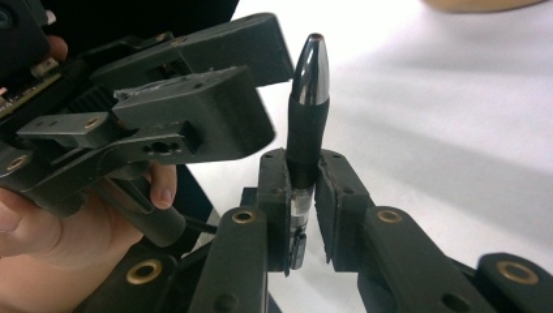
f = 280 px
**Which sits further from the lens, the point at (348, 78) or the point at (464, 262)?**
It would be the point at (348, 78).

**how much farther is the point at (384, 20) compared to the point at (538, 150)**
The point at (384, 20) sits 0.088 m further back.

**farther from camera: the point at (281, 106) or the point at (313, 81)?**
That would be the point at (281, 106).

